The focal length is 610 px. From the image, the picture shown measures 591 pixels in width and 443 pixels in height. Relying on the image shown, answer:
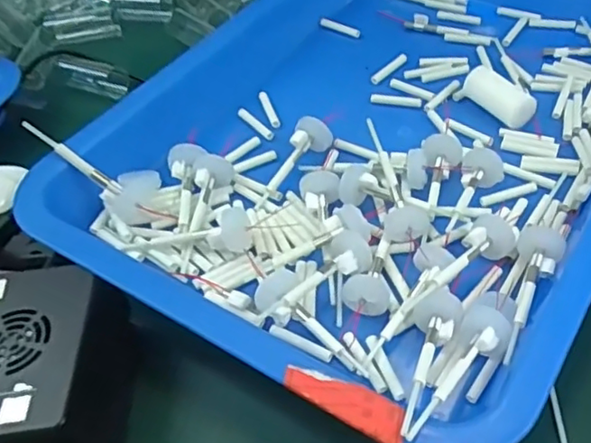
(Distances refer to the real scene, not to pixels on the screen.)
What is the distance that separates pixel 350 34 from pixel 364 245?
0.634 ft

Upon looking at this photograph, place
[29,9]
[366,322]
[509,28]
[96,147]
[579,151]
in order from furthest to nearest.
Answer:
[29,9]
[509,28]
[96,147]
[579,151]
[366,322]

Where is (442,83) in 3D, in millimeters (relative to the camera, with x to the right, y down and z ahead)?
(90, -85, 362)

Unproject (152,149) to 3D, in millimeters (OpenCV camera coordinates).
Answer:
(-75, -39, 350)

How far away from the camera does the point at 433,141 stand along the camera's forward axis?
1.040 feet

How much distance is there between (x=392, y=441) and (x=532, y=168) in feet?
0.56

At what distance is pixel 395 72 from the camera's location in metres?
0.38

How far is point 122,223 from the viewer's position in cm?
32.3

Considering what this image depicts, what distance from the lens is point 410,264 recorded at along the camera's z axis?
10.75 inches

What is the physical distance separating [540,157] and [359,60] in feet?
0.46

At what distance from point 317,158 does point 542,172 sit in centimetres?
12.2

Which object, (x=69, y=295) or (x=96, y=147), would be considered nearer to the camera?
(x=69, y=295)

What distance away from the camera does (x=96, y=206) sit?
334mm

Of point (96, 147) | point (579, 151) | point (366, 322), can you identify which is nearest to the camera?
point (366, 322)

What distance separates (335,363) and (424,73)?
0.20 m

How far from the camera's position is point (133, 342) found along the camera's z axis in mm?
302

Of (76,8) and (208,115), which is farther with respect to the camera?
(76,8)

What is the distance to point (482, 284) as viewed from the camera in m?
0.27

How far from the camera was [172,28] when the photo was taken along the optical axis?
47.9 centimetres

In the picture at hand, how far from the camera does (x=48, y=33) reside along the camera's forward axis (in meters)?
0.49

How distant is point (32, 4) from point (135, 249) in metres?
0.28

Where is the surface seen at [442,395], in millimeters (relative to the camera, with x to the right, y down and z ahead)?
(54, 63, 214)

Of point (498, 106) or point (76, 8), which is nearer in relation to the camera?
point (498, 106)
